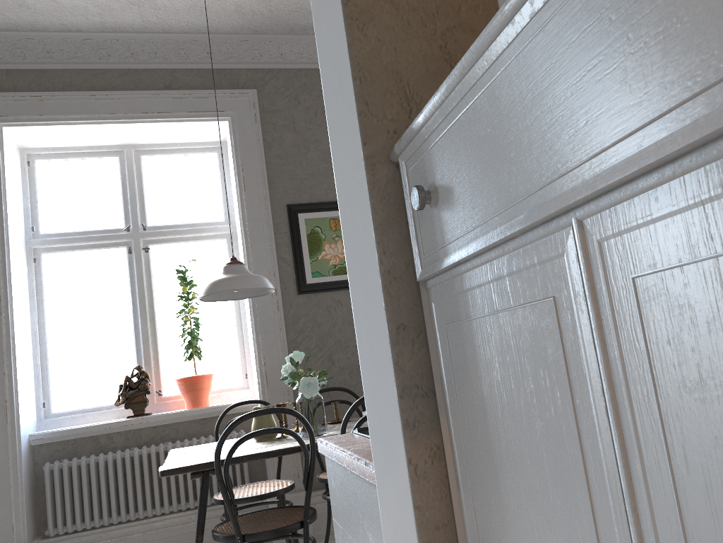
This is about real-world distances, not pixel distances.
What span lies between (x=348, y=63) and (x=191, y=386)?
11.7 feet

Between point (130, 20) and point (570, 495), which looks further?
point (130, 20)

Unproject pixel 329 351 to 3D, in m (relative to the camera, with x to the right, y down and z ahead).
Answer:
(-0.39, 0.53, 4.13)

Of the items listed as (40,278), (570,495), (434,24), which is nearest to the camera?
(570,495)

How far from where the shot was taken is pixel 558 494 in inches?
19.8

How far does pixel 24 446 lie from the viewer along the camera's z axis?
3610 mm

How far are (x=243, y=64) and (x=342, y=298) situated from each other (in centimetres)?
175

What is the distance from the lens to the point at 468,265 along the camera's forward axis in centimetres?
62

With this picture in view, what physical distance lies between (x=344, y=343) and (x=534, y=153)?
3.76 meters

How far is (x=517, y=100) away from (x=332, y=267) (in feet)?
12.4

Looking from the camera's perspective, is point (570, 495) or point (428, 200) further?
point (428, 200)

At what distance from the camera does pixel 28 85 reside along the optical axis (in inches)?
154

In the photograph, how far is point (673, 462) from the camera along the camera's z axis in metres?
0.37

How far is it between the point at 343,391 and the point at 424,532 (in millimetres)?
3278

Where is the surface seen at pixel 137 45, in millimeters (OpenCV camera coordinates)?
(-1637, -1471, 4077)

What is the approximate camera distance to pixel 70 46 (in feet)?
13.0

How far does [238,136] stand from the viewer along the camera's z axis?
4.19 meters

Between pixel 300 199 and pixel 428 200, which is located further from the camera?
pixel 300 199

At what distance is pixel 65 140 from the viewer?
415cm

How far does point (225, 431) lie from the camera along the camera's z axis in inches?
93.7

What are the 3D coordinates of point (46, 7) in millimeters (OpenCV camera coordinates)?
(-1969, -1520, 3604)

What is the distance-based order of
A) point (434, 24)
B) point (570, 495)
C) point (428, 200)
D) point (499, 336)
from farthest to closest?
point (434, 24) > point (428, 200) > point (499, 336) > point (570, 495)

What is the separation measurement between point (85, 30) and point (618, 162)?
14.0 feet
